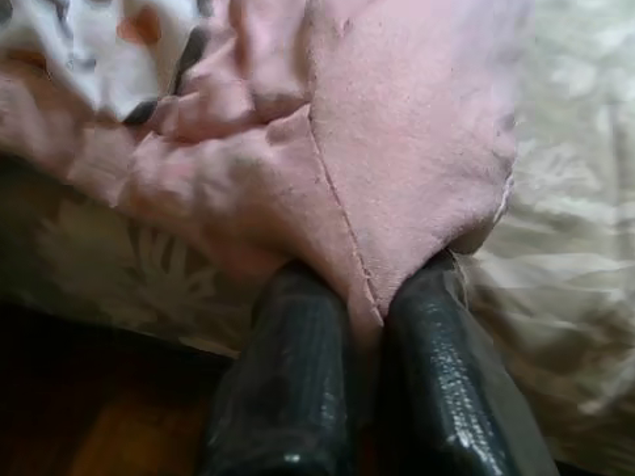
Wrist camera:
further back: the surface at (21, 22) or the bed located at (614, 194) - The bed located at (614, 194).
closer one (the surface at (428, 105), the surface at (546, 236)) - The surface at (428, 105).
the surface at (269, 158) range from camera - 88 mm.
